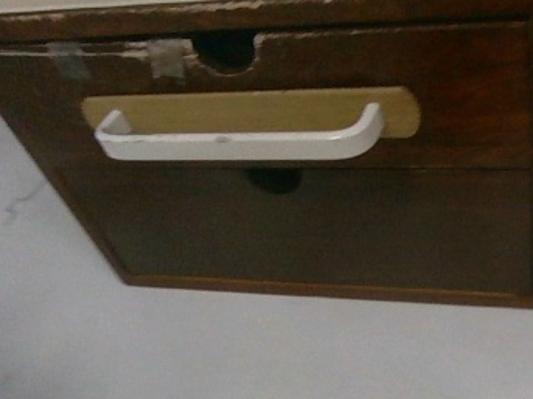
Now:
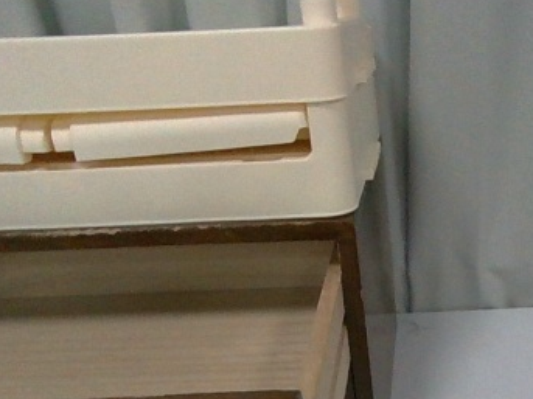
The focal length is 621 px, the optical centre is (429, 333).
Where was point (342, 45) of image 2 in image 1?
out of view
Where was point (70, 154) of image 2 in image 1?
out of view
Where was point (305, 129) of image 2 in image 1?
out of view
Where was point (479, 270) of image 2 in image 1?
out of view
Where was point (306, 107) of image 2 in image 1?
out of view
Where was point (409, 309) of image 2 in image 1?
out of view
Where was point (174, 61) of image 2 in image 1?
out of view
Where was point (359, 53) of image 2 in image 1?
out of view
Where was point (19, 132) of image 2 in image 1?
out of view
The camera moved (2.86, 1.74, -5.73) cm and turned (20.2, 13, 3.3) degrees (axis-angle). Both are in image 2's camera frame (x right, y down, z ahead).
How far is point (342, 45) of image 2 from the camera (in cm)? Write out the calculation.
Match in image 1: out of view, so can't triangulate
Estimated depth ≈ 34.5 cm
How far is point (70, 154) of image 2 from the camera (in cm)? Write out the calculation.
Match in image 1: out of view, so can't triangulate
Estimated depth ≈ 35.6 cm
